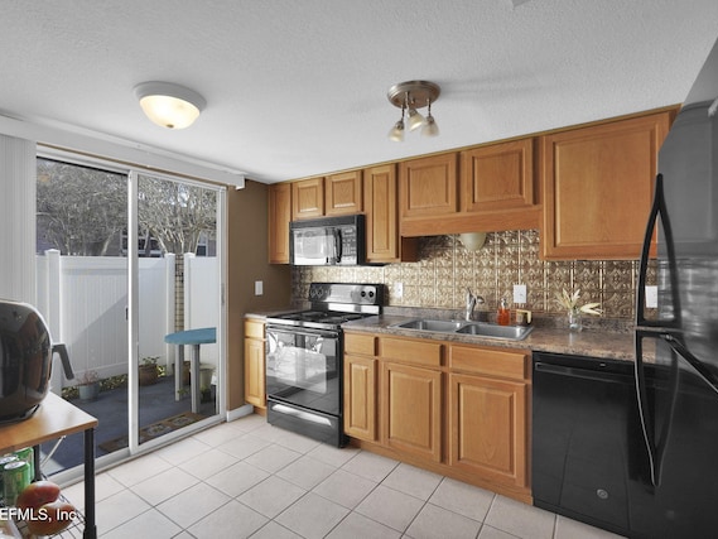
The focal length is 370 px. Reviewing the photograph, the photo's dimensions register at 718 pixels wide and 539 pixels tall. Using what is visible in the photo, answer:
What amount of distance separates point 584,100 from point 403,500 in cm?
235

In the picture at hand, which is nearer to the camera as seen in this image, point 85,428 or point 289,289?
point 85,428

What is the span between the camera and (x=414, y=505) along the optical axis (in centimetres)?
210

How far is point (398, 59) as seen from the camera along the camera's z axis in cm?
148

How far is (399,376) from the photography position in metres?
2.52

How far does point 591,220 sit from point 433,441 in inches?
64.1

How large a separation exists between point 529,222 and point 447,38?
53.6 inches

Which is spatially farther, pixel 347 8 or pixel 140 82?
pixel 140 82

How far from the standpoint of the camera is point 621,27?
1.32 meters

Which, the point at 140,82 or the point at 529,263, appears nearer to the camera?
the point at 140,82

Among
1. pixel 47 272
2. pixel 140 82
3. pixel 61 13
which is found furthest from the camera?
pixel 47 272

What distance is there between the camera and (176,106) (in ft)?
5.55

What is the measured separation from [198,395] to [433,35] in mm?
3167

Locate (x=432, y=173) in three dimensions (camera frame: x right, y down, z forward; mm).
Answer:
(521, -690, 2681)

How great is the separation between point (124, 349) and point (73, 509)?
5.46ft

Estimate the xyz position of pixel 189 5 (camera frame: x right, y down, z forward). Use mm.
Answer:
(-536, -833, 1137)

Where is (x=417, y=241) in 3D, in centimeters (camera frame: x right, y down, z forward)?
(47, -23, 308)

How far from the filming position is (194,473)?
92.9 inches

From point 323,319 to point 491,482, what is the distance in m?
1.62

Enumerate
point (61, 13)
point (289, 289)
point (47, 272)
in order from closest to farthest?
point (61, 13) → point (47, 272) → point (289, 289)

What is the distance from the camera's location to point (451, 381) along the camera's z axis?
91.2 inches

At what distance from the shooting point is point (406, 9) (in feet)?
3.93

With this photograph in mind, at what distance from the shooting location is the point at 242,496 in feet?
7.00
